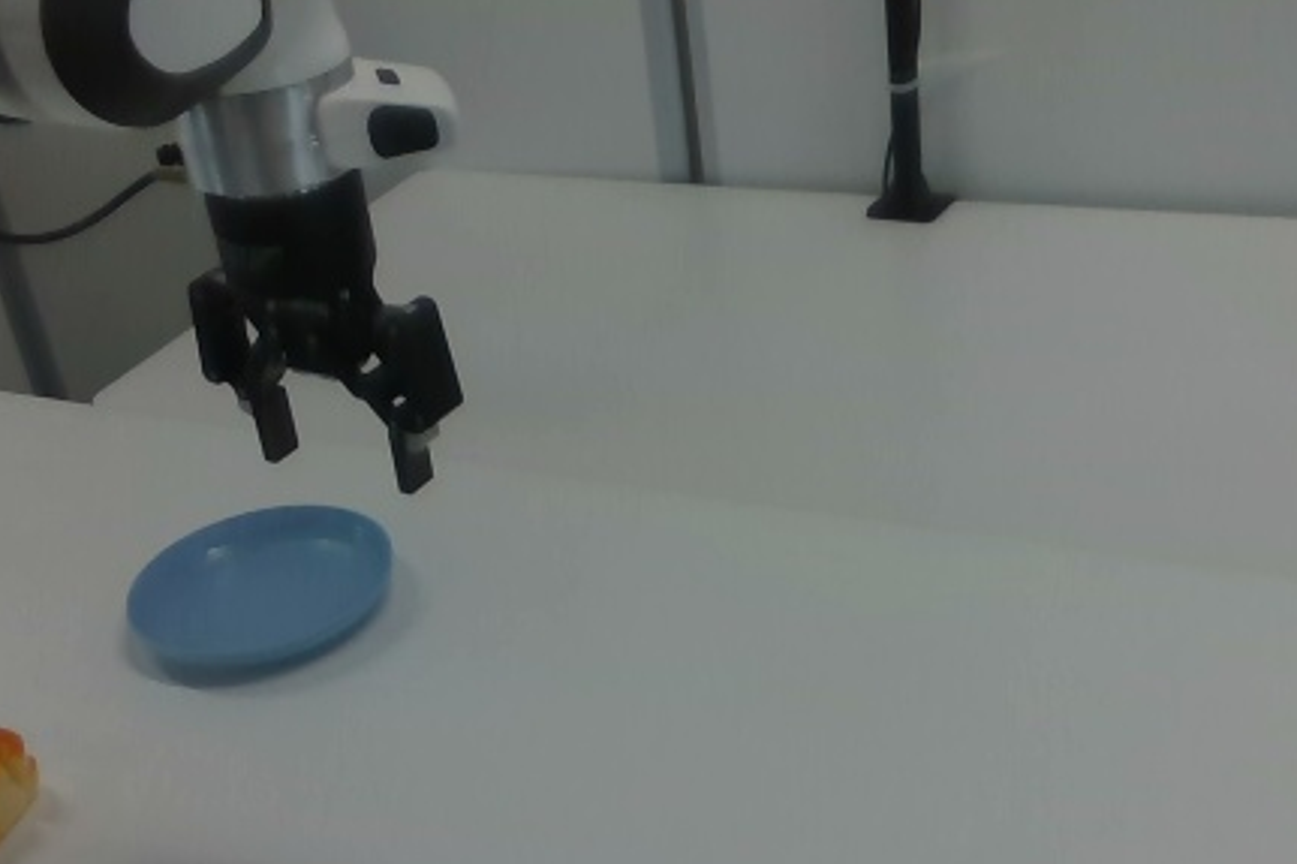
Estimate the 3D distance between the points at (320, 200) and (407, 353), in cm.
8.2
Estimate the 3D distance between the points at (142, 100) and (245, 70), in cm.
7.6
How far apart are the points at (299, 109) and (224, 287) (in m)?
0.142
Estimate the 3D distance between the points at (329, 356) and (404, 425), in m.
0.050
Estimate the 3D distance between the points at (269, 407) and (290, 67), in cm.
21.1
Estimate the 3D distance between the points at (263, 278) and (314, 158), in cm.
6.6
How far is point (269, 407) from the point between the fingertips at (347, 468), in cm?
5.2
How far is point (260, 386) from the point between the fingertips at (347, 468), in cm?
6.1
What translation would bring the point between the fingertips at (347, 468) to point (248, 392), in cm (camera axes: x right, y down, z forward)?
-5.0, -3.9, -0.9
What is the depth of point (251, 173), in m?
0.828
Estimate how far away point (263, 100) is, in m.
0.810
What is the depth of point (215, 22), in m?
0.744
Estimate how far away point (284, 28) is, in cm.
80.2
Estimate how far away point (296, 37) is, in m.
0.808
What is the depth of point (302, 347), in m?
0.914
